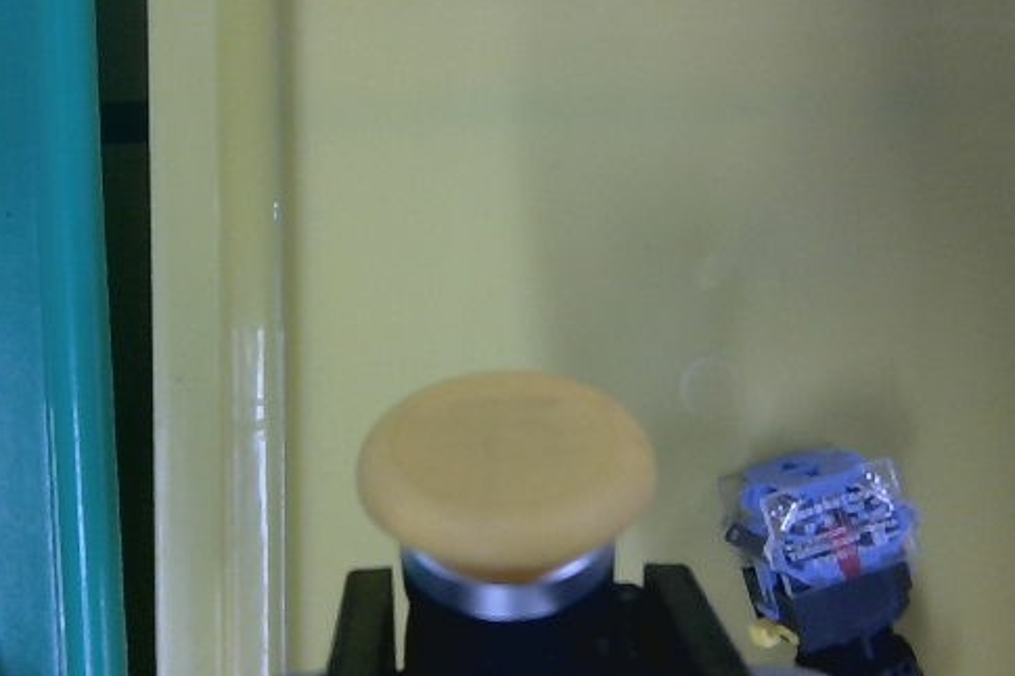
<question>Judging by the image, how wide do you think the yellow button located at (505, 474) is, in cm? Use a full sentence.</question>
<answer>The width of the yellow button located at (505, 474) is 4.2 centimetres.</answer>
